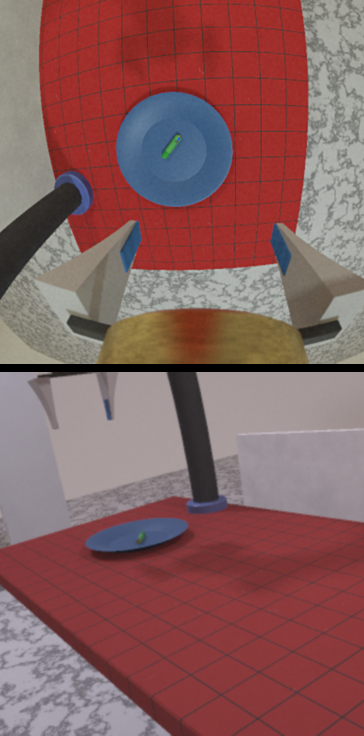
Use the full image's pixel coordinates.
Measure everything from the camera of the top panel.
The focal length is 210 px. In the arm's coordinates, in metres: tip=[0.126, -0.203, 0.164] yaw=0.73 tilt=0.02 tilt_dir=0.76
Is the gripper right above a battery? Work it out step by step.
Battery: pixel (171, 146)
Where the gripper would land: (205, 155)
Gap right in the image ≈ -0.054 m
Gap up in the image ≈ 0.016 m
Image right, in the arm's axes = (cos(yaw), sin(yaw)) = (cos(0.73), sin(0.73)) = (0.745, 0.667)
Image up, in the arm's axes = (-sin(yaw), cos(yaw)) = (-0.667, 0.745)
Move = gap right × image right + gap up × image up = -0.054 × (0.745, 0.667) + 0.016 × (-0.667, 0.745) = (-0.051, -0.024) m
Goal = tip + move = (0.126, -0.203) + (-0.051, -0.024) = (0.075, -0.227) m
Length of the move = √((-0.051)² + (-0.024)²) = 0.056 m
Lined up (within 0.02 m)? 0.056 ≥ 0.02, so no
